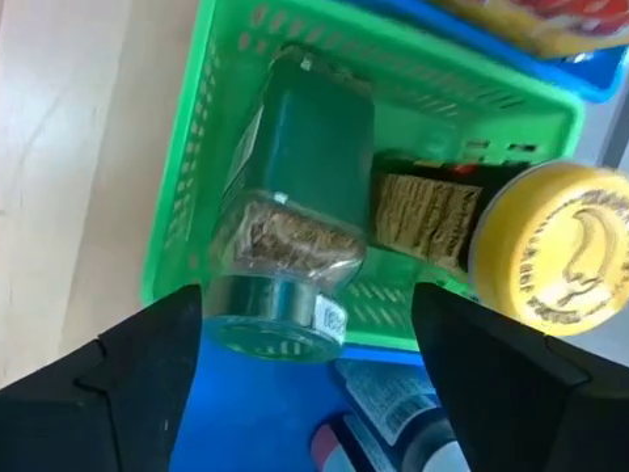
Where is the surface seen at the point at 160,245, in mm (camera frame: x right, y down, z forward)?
(-51, 3, 137)

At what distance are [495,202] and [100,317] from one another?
6.67 inches

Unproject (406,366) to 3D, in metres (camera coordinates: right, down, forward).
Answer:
(0.040, 0.058, 0.193)

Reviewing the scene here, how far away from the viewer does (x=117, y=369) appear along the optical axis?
0.063 metres

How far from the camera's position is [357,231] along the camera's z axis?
13.5cm

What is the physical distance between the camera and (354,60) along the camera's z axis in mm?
166

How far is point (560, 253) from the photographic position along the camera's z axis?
11.8 centimetres

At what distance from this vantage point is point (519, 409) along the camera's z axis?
0.233 feet

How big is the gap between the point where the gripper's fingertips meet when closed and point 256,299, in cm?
1.6

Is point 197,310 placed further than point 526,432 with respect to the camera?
Yes

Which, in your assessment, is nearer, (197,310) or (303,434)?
(197,310)

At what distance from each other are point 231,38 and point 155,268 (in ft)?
0.300

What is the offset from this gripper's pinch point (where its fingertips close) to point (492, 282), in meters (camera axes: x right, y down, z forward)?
(0.047, -0.005, 0.009)

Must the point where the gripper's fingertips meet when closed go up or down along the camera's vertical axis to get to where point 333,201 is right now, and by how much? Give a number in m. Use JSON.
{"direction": "up", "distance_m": 0.029}

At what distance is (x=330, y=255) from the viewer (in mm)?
127

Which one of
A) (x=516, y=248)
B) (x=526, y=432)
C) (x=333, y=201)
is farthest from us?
(x=333, y=201)

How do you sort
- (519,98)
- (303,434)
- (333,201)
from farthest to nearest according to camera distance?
(303,434) → (519,98) → (333,201)

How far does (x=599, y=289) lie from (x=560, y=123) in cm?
8.5

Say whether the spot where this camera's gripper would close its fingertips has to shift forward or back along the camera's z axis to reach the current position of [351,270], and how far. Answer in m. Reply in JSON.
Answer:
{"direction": "forward", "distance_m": 0.021}

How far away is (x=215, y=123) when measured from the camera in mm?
186

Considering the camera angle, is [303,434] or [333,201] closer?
[333,201]

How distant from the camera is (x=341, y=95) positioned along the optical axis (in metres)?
0.156

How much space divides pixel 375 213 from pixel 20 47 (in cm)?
15.8

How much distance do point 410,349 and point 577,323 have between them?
6.5 cm

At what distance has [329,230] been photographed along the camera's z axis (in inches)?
5.10

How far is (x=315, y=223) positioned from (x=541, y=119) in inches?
4.77

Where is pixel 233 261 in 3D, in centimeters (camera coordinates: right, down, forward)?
(-2.3, 0.7, 11.9)
